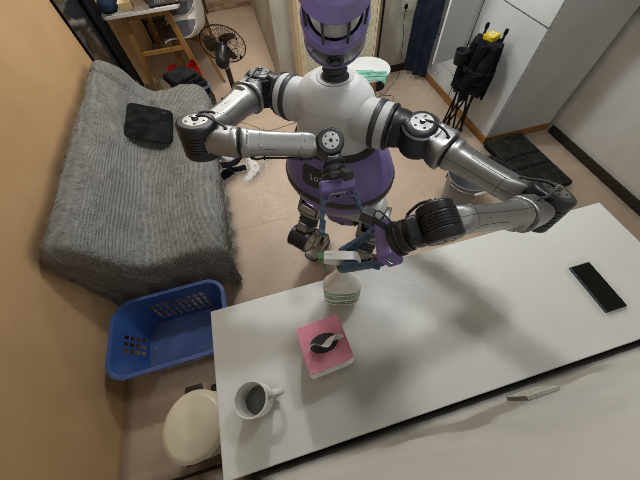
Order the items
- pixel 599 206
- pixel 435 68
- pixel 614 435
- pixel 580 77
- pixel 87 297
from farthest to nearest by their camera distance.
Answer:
pixel 435 68
pixel 580 77
pixel 87 297
pixel 599 206
pixel 614 435

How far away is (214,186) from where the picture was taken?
1638mm

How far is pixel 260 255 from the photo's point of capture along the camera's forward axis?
1.85m

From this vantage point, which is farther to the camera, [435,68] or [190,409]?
[435,68]

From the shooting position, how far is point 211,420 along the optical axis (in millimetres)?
1063

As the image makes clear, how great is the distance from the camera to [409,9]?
8.028 feet

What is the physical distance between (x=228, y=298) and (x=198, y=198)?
0.63 m

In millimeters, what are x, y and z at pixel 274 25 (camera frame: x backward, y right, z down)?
(-2279, -376, -1773)

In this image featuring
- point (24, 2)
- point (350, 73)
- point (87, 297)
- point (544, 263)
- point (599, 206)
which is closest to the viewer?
point (350, 73)

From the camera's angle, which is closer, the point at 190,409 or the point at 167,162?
the point at 190,409

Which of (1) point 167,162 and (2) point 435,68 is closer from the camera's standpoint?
(1) point 167,162

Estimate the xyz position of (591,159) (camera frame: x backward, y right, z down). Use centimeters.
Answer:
(-206.8, 203.6, -60.4)

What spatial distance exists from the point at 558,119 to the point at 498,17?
975 mm

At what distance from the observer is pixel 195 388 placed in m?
1.15

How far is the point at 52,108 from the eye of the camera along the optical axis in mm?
1474

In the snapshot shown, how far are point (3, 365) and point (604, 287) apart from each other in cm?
195.1

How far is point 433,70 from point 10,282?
3232 mm

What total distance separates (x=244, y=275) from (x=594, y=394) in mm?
1635

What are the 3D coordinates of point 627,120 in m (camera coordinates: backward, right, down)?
(-1.818, 2.027, -0.788)

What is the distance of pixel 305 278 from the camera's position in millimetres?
1755

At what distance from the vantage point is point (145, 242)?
4.652 feet

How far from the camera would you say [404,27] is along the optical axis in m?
2.57

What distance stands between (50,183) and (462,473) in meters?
1.86
